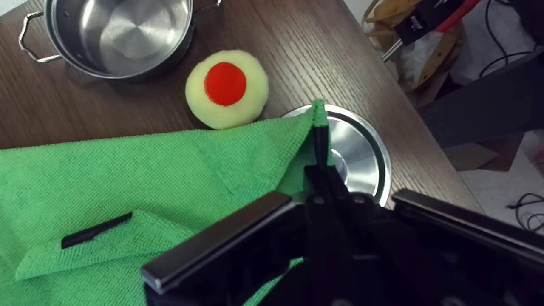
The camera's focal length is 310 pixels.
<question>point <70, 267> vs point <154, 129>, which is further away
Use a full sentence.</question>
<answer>Of the two, point <70, 267> and point <154, 129>, the farther is point <154, 129>.</answer>
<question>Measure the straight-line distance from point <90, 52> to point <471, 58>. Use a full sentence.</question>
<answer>Between point <90, 52> and point <471, 58>, the distance is 33.8 inches.</answer>
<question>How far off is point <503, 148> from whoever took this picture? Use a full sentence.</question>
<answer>The distance between the lens and point <503, 148> is 30.2 inches.</answer>
